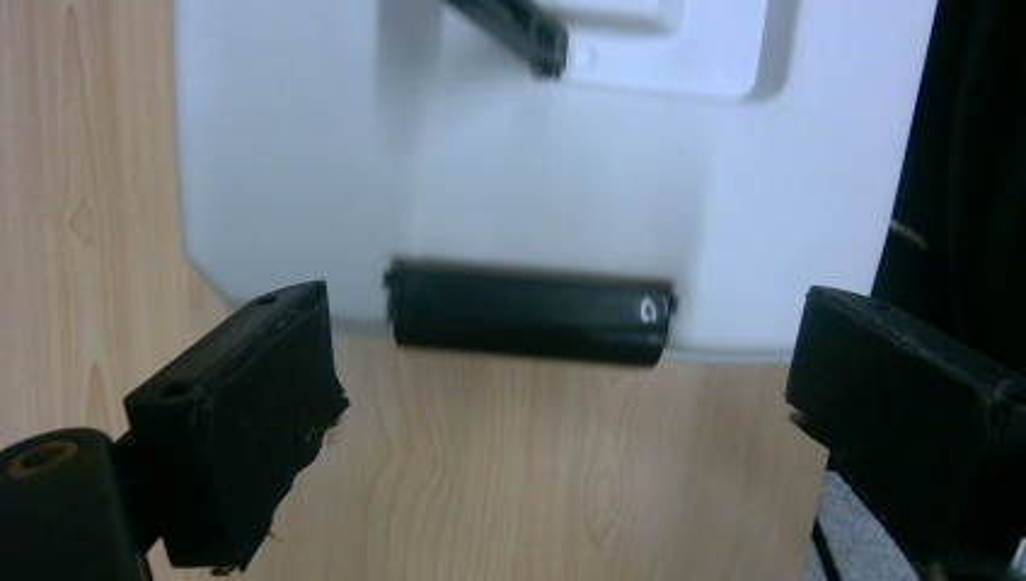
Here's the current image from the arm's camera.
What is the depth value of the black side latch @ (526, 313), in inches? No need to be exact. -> 5 in
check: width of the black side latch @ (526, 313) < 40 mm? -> yes
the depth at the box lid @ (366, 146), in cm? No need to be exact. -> 12 cm
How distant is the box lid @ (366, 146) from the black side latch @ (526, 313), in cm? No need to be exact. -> 5 cm
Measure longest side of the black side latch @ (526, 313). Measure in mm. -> 68 mm
